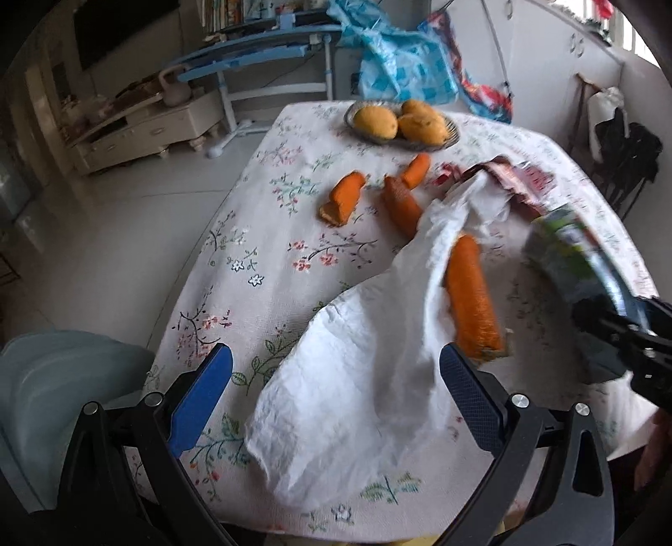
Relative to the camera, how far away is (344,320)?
12.7 centimetres

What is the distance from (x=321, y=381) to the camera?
105mm

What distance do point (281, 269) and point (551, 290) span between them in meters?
0.203

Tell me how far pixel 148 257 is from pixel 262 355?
0.912m

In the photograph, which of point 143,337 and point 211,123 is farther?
point 211,123

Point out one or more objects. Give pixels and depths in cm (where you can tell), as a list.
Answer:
- crumpled white sheet (370, 370): 12.2 cm
- dark chair (626, 156)
- pale blue-grey container (55, 378)
- long carrot (471, 294): 13.2 cm

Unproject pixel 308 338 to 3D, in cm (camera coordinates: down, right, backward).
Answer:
(2.9, -1.2, -11.4)

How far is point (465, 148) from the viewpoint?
272mm

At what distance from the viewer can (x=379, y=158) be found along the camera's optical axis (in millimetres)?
247

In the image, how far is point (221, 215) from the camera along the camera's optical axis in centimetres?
21.3

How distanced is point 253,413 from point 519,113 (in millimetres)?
1498

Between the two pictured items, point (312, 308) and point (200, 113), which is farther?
point (200, 113)

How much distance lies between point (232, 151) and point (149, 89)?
71.3 cm

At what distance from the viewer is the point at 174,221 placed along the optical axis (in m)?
0.874

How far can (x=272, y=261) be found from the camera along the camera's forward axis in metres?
0.168

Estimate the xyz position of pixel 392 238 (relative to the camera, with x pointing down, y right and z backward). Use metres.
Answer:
(-0.024, 0.041, -0.180)

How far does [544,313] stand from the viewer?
13.8cm

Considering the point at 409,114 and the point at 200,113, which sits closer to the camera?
the point at 409,114
